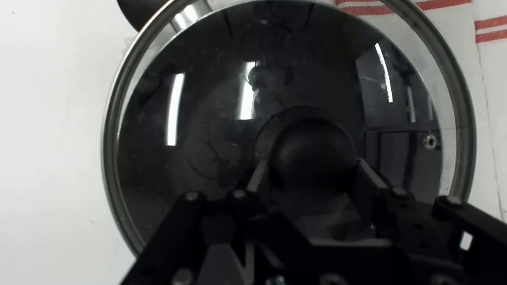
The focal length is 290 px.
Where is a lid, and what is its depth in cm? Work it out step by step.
Position in the image: (307, 85)
Endpoints: (103, 130), (471, 106)
Span in pixels = sqrt((471 - 103)^2 + (130 - 106)^2) = 369 px
Physical span: about 25.2 cm
Distance = focal length * physical span / span in pixels = 290 * 25.2 / 369 = 19.8 cm
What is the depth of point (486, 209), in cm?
33.9
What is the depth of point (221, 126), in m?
0.209
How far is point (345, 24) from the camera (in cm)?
20.6
